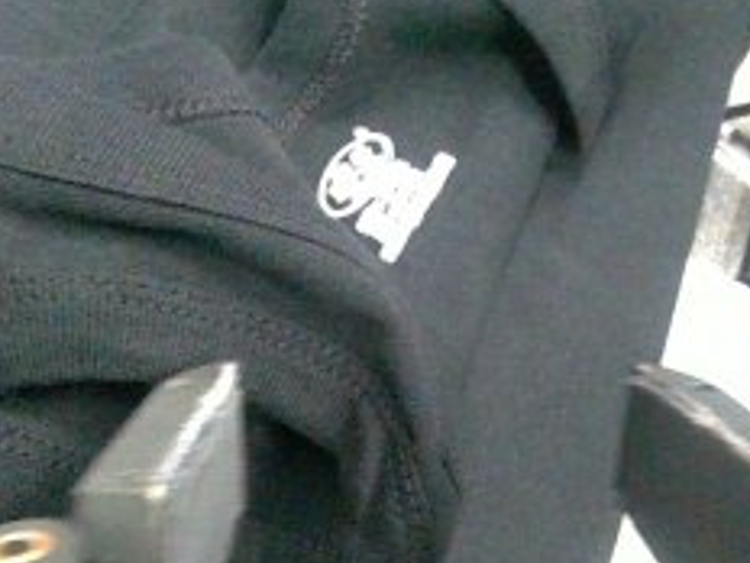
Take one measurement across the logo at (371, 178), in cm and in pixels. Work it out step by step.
True size ~ 2.4 cm
Edges: (333, 155), (426, 213)
Size in pixels = sqrt((426 - 333)**2 + (213 - 155)**2) = 110 px
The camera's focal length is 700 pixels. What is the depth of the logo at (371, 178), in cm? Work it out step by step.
Distance = focal length * true size / size in pixels = 700 * 2.4 / 110 = 15.3 cm
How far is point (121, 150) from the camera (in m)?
0.107
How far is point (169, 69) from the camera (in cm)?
11.5
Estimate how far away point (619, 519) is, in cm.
15.7
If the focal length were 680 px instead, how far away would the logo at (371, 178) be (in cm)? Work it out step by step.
Distance = focal length * true size / size in pixels = 680 * 2.4 / 110 = 14.8 cm
